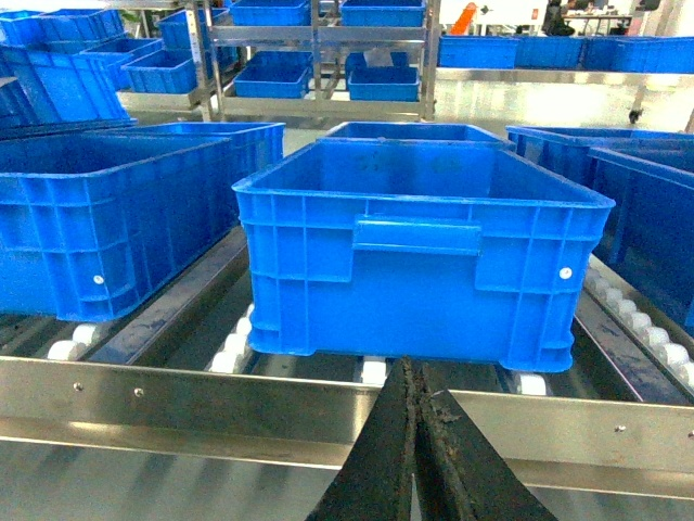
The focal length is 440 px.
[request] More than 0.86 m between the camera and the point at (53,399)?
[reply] Nope.
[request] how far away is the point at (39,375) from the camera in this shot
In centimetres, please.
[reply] Roughly 37.7 cm.
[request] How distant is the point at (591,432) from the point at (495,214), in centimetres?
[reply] Roughly 19.5 cm.
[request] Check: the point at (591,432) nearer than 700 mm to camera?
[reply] Yep.
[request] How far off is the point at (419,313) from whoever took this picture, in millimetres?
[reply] Roughly 391 mm.
